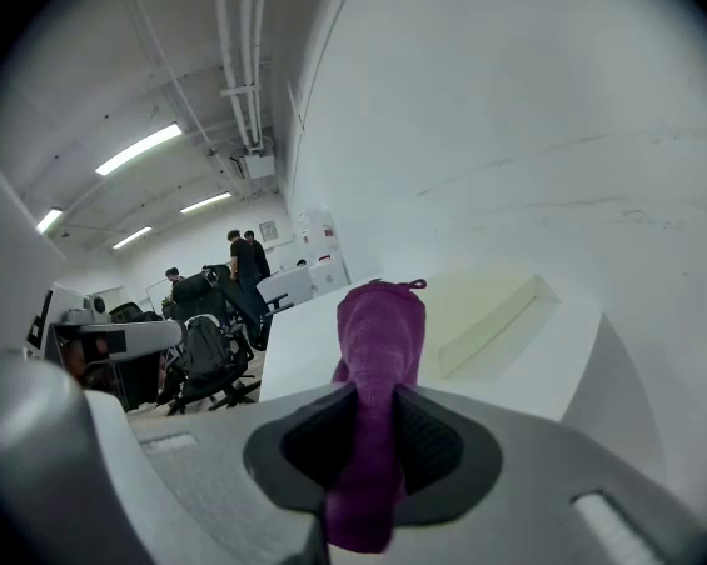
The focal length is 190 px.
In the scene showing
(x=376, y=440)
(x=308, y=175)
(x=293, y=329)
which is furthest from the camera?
(x=308, y=175)

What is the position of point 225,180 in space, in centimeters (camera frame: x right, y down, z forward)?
(-296.5, -235.8, 371.2)

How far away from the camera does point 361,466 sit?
0.248ft

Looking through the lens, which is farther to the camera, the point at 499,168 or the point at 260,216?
the point at 260,216

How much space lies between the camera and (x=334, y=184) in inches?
50.75

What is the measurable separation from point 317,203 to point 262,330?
4.495 ft

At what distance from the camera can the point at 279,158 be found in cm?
344.9

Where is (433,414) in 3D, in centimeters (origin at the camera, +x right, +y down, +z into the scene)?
(3.2, 5.4, 6.3)

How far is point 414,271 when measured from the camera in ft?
2.50

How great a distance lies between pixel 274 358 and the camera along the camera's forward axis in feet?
1.50

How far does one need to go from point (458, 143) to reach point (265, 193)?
5.30 m

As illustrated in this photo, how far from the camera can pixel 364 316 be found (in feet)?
0.37

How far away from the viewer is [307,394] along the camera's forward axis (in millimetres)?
86

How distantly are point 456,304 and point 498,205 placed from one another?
26.6 cm

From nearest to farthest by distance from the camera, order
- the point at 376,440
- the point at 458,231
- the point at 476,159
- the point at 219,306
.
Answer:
the point at 376,440 → the point at 476,159 → the point at 458,231 → the point at 219,306

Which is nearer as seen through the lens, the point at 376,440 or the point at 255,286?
the point at 376,440

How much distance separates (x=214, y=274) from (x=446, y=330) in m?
1.74

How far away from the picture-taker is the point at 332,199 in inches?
56.64

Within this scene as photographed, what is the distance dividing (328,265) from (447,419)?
64.74 inches

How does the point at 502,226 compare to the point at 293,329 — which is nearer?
the point at 502,226

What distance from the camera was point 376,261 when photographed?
3.555 feet

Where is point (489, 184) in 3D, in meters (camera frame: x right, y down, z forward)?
(0.316, -0.238, 0.357)

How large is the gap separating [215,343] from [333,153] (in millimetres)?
1484
